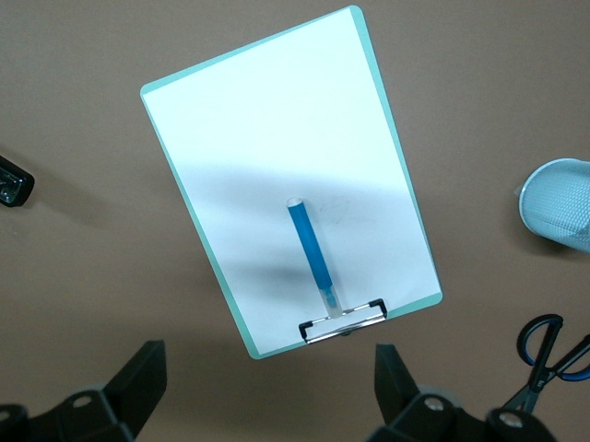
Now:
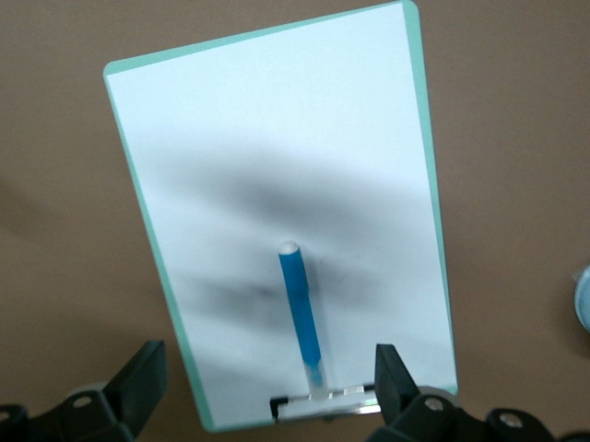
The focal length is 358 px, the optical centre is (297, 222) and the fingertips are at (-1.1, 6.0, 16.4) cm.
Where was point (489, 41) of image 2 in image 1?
[419, 26]
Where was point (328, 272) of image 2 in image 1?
[327, 217]
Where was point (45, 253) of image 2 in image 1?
[113, 238]
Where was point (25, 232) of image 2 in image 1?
[96, 223]
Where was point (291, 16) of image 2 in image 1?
[270, 30]
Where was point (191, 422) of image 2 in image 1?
[242, 354]
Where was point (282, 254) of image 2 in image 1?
[290, 206]
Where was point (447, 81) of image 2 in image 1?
[393, 61]
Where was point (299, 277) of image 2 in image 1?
[306, 223]
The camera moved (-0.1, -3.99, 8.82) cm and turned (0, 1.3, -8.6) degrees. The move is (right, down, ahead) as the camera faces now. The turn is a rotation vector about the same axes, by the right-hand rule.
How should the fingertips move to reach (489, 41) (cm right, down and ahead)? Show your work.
Match in image 1: (419, 26)
Lens distortion: small
Without the rotation = (419, 26) rotated by (0, -1.3, 8.6) degrees = (438, 47)
Disparity in x = 438 - 489 = -51 px
Pixels from centre = 438 - 297 = 141 px
Depth = (focal length * move right - pixels from centre * move ahead) / disparity = (358 * (-0.1) - 141 * 8.82) / (-51) = (-35.8 - 1243.62) / (-51) = -1279.42 / (-51) = 25.1 cm
Right of the camera: about 13.7 cm
Down from the camera: about -12.9 cm
From the fingertips = (right, down, depth) - fingertips = (13.7, -12.9, 25.1) - (-1.1, 6.0, 16.4) = (14.8, -18.9, 8.7) cm
Between the fingers? no
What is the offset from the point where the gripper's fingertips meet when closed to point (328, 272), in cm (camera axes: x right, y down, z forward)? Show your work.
Match in image 1: (327, 217)
Lens distortion: small
Without the rotation = (327, 217) rotated by (0, -1.3, 8.6) degrees = (319, 221)
Disparity in y = 221 - 272 = -51 px
Pixels from centre = 221 - 222 = -1 px
Depth = (focal length * move down - pixels from centre * move ahead) / disparity = (358 * (-3.99) - (-1) * 8.82) / (-51) = (-1428.42 - (-8.82)) / (-51) = -1419.6 / (-51) = 27.8 cm
Right of the camera = (x - centre x) * depth / focal length = (328 - 297) * 27.8 / 358 = 2.4 cm
Down from the camera = (y - centre y) * depth / focal length = (272 - 222) * 27.8 / 358 = 3.9 cm
From the fingertips = (right, down, depth) - fingertips = (2.4, 3.9, 27.8) - (-1.1, 6.0, 16.4) = (3.5, -2.1, 11.4) cm
Between the fingers? no
